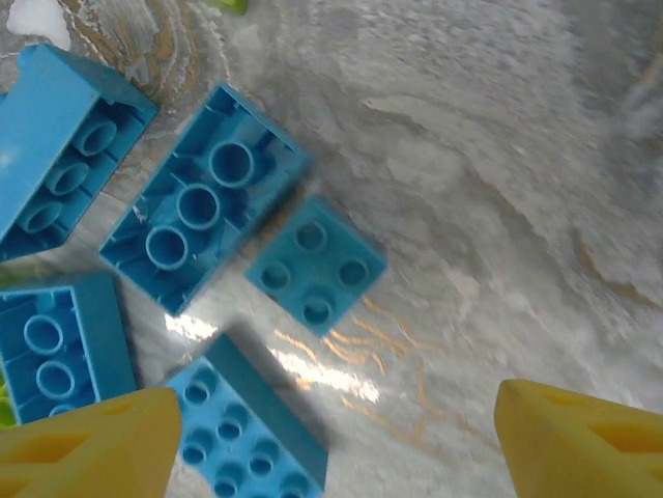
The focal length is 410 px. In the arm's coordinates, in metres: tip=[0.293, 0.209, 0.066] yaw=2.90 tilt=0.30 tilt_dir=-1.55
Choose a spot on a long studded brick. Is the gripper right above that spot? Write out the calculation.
Long studded brick: pixel (243, 430)
Spot straight below the gripper: (347, 326)
Gap right in the image ≈ -0.033 m
Gap up in the image ≈ -0.028 m
Image right, in the arm's axes = (cos(yaw), sin(yaw)) = (cos(2.90), sin(2.90)) = (-0.971, 0.239)
Image up, in the arm's axes = (-sin(yaw), cos(yaw)) = (-0.239, -0.971)
Move = gap right × image right + gap up × image up = -0.033 × (-0.971, 0.239) + (-0.028) × (-0.239, -0.971) = (0.039, 0.019) m
Goal = tip + move = (0.293, 0.209) + (0.039, 0.019) = (0.332, 0.228) m
Length of the move = √(0.039² + 0.019²) = 0.043 m
Lined up (within 0.02 m)? 0.043 ≥ 0.02, so no
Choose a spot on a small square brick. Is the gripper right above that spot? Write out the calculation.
Small square brick: pixel (316, 265)
Spot straight below the gripper: (347, 326)
Gap right in the image ≈ -0.007 m
Gap up in the image ≈ 0.026 m
Image right, in the arm's axes = (cos(yaw), sin(yaw)) = (cos(2.90), sin(2.90)) = (-0.971, 0.239)
Image up, in the arm's axes = (-sin(yaw), cos(yaw)) = (-0.239, -0.971)
Move = gap right × image right + gap up × image up = -0.007 × (-0.971, 0.239) + 0.026 × (-0.239, -0.971) = (0.001, -0.027) m
Goal = tip + move = (0.293, 0.209) + (0.001, -0.027) = (0.294, 0.182) m
Length of the move = √(0.001² + (-0.027)²) = 0.027 m
Lined up (within 0.02 m)? 0.027 ≥ 0.02, so no
